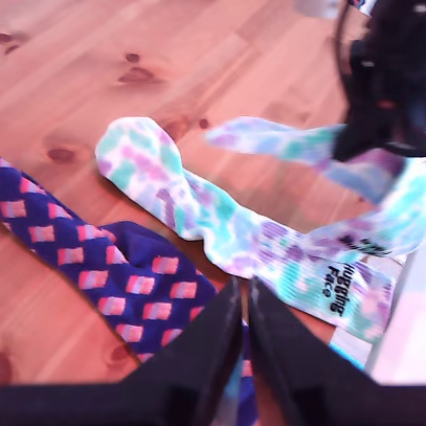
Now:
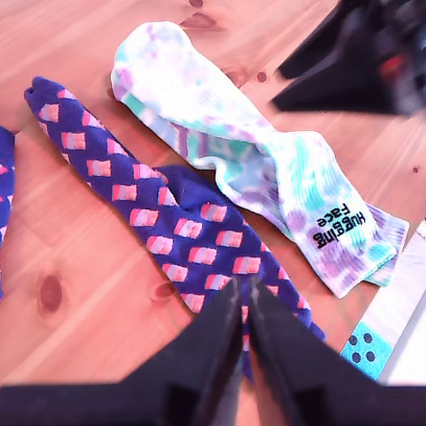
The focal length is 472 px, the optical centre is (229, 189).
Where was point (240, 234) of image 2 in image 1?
[194, 284]
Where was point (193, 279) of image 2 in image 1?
[149, 338]
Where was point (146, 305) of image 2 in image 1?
[101, 370]
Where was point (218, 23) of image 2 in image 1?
[156, 76]
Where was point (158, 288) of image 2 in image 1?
[113, 351]
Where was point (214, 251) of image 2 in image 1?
[168, 305]
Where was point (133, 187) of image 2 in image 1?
[79, 250]
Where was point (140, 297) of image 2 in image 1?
[95, 363]
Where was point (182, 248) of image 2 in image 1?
[136, 306]
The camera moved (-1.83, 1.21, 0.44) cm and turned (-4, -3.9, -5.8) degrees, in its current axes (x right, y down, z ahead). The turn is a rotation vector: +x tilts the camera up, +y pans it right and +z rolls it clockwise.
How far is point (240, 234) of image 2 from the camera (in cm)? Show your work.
Match in image 1: (194, 284)
Lens distortion: small
Without the rotation = (194, 284) rotated by (4, 3.9, 5.8) degrees = (219, 248)
Shift in x = 219 - 240 = -21 px
Pixels from centre = 219 - 229 = -10 px
Depth = (focal length * move right - pixels from centre * move ahead) / shift = (472 * (-1.83) - (-10) * 0.44) / (-21) = (-863.76 - (-4.4)) / (-21) = -859.36 / (-21) = 40.9 cm
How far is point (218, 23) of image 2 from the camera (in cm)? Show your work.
Match in image 1: (156, 76)
Lens distortion: small
Without the rotation = (156, 76) rotated by (4, 3.9, 5.8) degrees = (201, 36)
Shift in x = 201 - 218 = -17 px
Pixels from centre = 201 - 229 = -28 px
Depth = (focal length * move right - pixels from centre * move ahead) / shift = (472 * (-1.83) - (-28) * 0.44) / (-17) = (-863.76 - (-12.32)) / (-17) = -851.44 / (-17) = 50.1 cm
